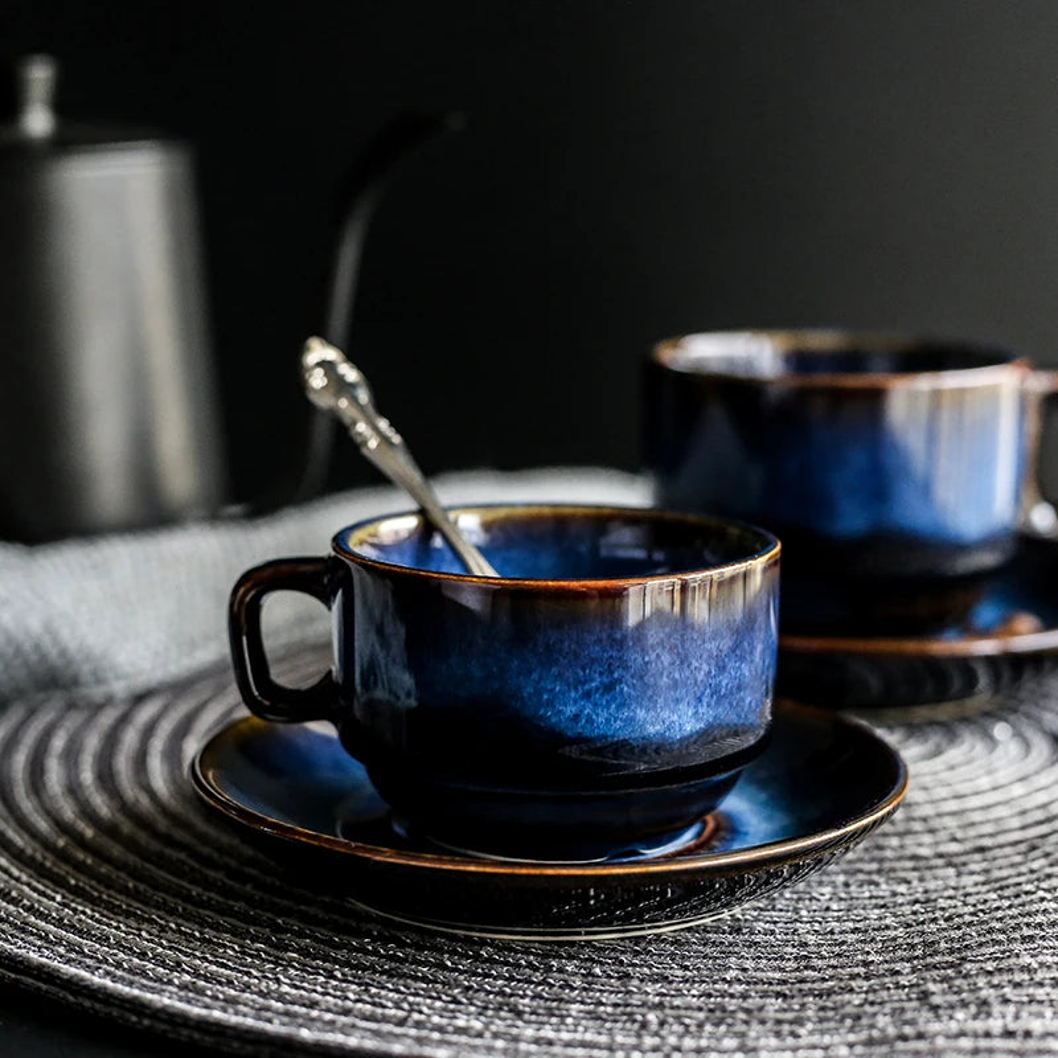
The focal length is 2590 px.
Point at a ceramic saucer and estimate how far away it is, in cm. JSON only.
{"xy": [552, 899], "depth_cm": 50.2}
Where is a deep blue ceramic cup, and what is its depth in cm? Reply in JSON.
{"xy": [536, 672], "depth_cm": 50.8}
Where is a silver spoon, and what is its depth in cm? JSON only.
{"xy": [378, 438], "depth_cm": 60.2}
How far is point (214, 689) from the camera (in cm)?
70.7
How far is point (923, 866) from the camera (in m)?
0.573
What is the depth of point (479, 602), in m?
0.506
